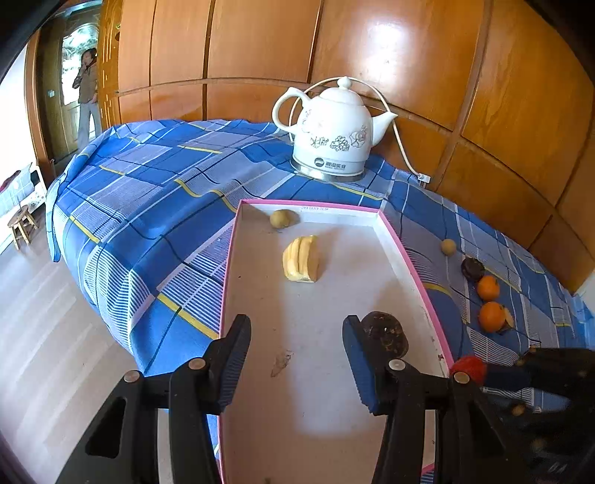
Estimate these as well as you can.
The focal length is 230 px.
The depth at the surface at [378, 75] is 37.6 centimeters.
The z-distance from the camera to the surface at [275, 285] is 22.0 centimeters.
The estimated depth of the surface at [138, 146] from the camera is 47.6 centimeters.
